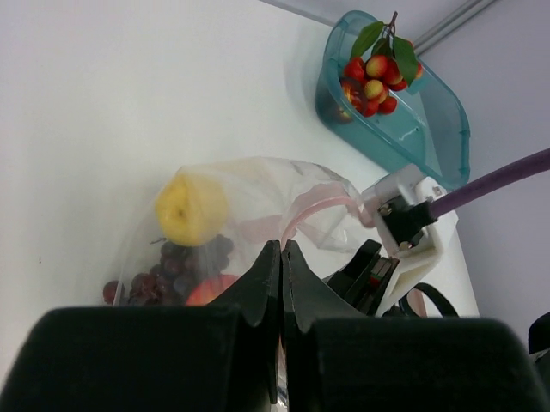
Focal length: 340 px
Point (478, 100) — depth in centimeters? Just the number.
73.2

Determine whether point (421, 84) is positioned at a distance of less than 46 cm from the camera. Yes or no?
No

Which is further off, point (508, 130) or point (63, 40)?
point (508, 130)

